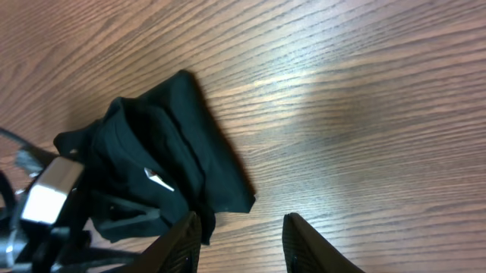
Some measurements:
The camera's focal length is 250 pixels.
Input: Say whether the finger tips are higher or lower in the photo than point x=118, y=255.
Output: higher
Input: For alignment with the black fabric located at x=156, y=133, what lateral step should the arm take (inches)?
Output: 3.7 in to the left
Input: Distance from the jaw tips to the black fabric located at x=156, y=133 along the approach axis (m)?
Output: 0.176 m
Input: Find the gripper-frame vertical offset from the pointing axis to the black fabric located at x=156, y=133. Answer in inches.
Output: 1.5 in down
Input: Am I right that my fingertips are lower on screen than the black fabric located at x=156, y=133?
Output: yes
